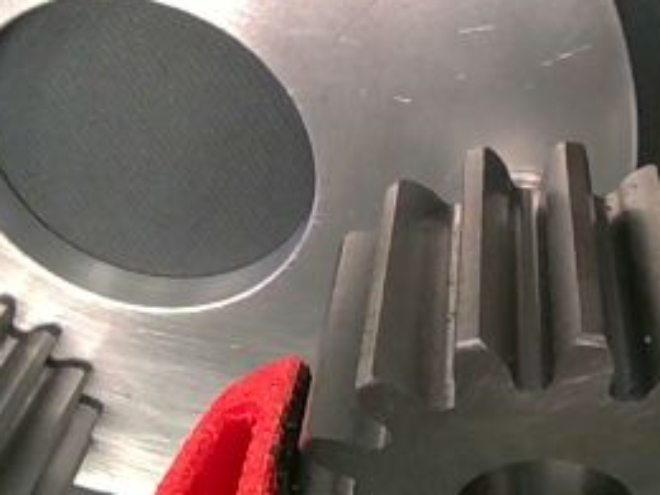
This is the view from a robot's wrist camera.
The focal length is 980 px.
Input: From where this photo was taken, how far away is the gear @ <547, 422> (mm)?
Output: approx. 76 mm
Input: the spot at <450, 242> vs the spot at <41, 64>, which is further away
Output: the spot at <41, 64>
Input: For the spot at <267, 100> and the spot at <409, 440>, whose distance to the camera is larger?
Output: the spot at <267, 100>
Input: If you measured straight from the gear @ <547, 422> to the spot at <450, 242> with a ruler, what would you get (mm)?
Output: approx. 20 mm
Input: Guess how far the spot at <34, 57> is from the lens. Answer in mm.
Output: approx. 137 mm
Input: distance camera the spot at <364, 201>
Answer in mm.
Output: approx. 136 mm
Input: Less than 240 mm from the camera: is that where the spot at <328, 54> is?
Output: yep
Input: If you measured straight from the spot at <364, 201> to the spot at <34, 57> with a ruler, what would you get (mm)?
Output: approx. 49 mm
